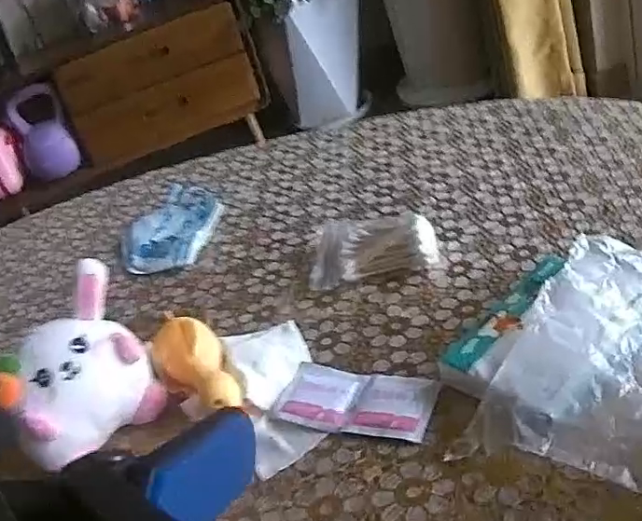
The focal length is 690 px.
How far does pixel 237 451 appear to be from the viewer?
12.5 centimetres

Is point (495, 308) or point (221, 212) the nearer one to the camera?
point (495, 308)

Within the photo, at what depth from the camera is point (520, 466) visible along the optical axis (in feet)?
1.135

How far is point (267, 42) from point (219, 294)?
1384 mm

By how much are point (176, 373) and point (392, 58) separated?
5.716 feet

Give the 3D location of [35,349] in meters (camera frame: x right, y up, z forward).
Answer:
(-0.187, -0.056, 0.421)

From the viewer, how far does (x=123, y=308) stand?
598mm

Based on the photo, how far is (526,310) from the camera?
1.332ft

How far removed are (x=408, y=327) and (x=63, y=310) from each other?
34.7 cm

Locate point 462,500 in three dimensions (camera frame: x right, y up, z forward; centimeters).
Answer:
(7.0, -12.6, 34.2)

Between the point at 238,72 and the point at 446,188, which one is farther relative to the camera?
the point at 238,72

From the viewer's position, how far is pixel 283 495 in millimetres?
383

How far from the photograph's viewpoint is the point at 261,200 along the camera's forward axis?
678 millimetres

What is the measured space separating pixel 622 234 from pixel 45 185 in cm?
173.0

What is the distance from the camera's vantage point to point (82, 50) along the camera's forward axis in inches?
67.35

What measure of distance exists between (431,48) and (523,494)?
65.07 inches

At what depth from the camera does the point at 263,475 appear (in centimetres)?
39.6

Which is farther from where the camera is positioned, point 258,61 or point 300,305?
point 258,61

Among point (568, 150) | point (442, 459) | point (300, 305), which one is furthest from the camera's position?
point (568, 150)

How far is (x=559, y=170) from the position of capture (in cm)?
56.7

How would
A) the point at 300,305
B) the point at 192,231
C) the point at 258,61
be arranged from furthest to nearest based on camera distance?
the point at 258,61 → the point at 192,231 → the point at 300,305

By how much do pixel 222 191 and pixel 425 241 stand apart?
11.45 inches

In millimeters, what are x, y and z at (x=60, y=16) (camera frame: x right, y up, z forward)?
(-821, 720, 1919)
